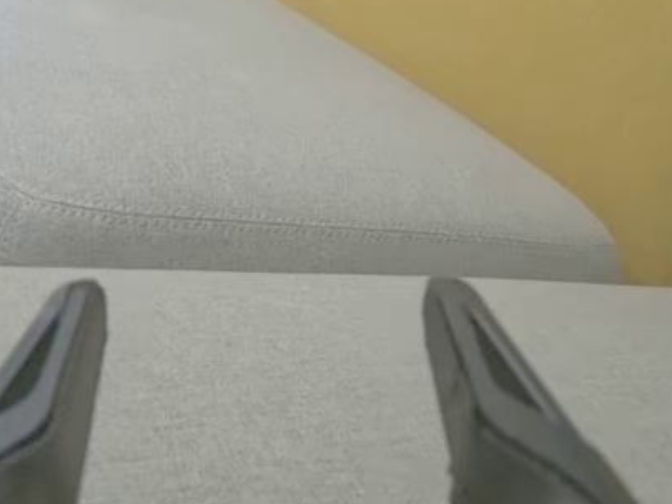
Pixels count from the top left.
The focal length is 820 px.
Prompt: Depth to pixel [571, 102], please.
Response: 0.846 m

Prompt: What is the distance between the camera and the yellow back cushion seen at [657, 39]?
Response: 0.764 m

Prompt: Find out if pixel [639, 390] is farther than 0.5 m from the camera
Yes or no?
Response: no

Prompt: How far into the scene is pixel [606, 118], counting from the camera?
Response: 0.803 m

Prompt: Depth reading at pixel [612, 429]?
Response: 0.308 m

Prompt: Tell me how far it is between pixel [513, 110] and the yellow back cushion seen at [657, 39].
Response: 0.186 m

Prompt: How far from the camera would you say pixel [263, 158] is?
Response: 0.570 m

